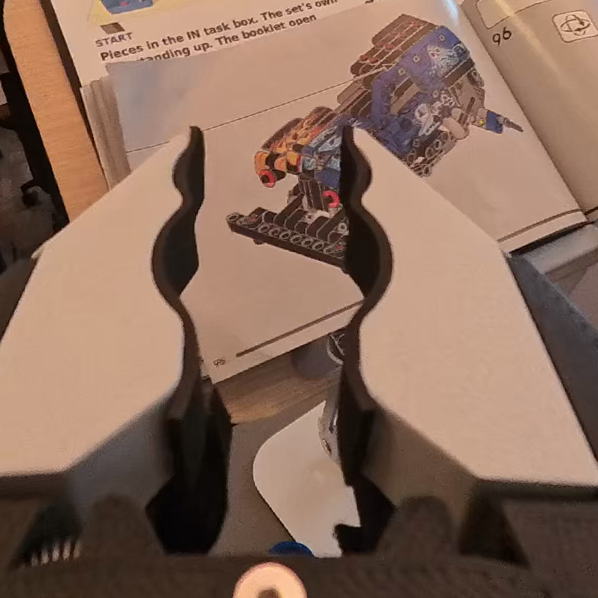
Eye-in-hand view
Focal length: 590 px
Along the optical axis, the surface at (328, 531) is offset behind the surface at (234, 176) by 14 cm.
The distance from the camera to the surface at (215, 171) exceeds that to the surface at (371, 312) by 13 cm.
The surface at (168, 287) is at a depth of 9 cm.
In camera coordinates, the surface at (146, 437) has a depth of 7 cm.
Seen from the camera, the surface at (151, 392) lies at a depth of 7 cm.
The Euclidean distance from the surface at (146, 437) to the surface at (371, 312) measures 4 cm.
